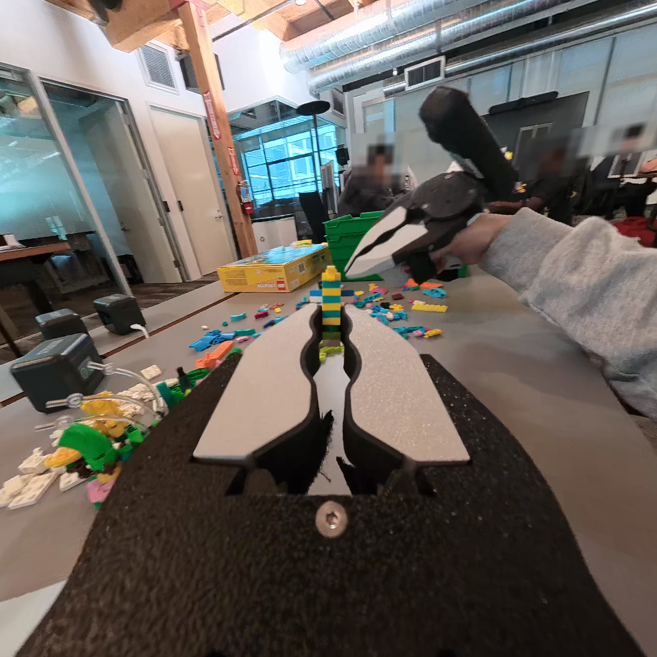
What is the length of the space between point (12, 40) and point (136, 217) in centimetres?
189.2

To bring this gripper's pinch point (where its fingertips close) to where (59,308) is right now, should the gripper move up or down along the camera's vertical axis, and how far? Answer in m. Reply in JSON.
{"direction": "up", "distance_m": 0.222}

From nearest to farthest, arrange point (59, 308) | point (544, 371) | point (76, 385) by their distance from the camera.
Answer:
point (544, 371), point (76, 385), point (59, 308)

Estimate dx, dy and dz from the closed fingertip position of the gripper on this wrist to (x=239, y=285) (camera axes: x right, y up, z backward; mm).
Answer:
(-209, 92, -501)

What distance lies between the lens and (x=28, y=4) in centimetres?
266.8

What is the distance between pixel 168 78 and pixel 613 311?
223.55 inches

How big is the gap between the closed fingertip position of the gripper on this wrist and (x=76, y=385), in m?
0.317

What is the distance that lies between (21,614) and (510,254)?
417mm

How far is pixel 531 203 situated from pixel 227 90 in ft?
15.328

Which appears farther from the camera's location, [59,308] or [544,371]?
[59,308]

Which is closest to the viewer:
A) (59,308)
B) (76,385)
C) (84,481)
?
(84,481)

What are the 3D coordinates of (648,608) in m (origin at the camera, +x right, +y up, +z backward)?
(0.129, -0.113, -0.112)

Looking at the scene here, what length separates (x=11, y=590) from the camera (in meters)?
0.146

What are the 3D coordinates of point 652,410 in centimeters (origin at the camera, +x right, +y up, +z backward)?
(23.3, -5.9, -19.9)

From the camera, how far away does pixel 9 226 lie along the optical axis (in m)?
2.703

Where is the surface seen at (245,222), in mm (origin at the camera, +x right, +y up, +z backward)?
(-1099, 1413, -3665)

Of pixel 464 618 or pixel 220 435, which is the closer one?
pixel 464 618

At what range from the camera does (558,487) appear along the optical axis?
159mm

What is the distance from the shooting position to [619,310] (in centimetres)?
21.1

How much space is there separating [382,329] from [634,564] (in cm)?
15.9

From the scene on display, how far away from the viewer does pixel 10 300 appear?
107.87 inches

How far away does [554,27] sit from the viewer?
4237 millimetres

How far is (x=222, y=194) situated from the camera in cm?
499.2

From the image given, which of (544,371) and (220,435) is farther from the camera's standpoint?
(544,371)

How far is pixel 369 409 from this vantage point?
7.5 cm

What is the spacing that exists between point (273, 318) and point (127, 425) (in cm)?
28.1

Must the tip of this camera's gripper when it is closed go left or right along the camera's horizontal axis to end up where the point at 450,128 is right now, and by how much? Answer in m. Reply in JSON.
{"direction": "right", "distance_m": 0.096}
